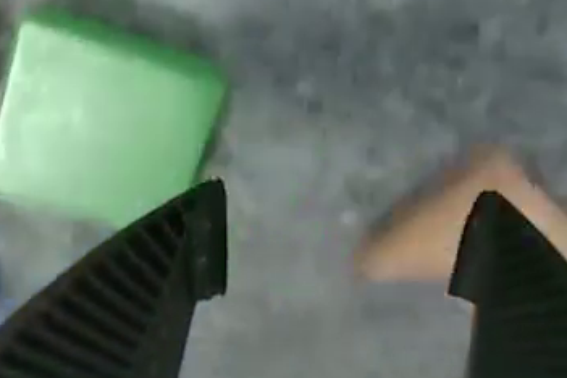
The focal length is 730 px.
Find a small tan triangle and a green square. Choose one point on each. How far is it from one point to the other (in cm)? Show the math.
Small tan triangle: pixel (415, 246), depth ~ 14.0 cm
Green square: pixel (110, 112), depth ~ 12.5 cm
Offset in the image plane ~ 6.1 cm
Depth offset = 14.0 - 12.5 = 1.5 cm
Straight-line distance = sqrt(offset in the image plane**2 + depth offset**2) = sqrt(6.1**2 + 1.5**2) = 6.3 cm
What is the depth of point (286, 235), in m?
0.144
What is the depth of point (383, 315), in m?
0.151
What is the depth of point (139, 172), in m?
0.130
